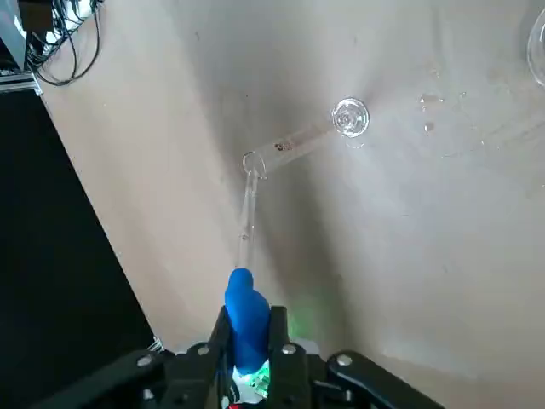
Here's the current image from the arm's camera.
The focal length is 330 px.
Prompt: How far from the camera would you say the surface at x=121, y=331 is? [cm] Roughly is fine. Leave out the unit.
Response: 141

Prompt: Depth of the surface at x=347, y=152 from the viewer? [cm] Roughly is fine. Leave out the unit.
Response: 54

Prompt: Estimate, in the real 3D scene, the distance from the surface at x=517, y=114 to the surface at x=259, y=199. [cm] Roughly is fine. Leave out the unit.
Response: 47

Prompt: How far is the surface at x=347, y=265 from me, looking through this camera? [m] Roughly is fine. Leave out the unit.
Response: 0.64

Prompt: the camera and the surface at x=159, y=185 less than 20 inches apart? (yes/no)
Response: no

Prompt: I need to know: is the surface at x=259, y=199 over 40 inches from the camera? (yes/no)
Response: no

